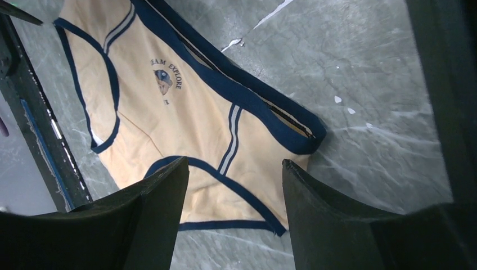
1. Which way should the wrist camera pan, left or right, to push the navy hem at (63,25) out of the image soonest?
right
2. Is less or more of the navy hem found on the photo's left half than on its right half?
more
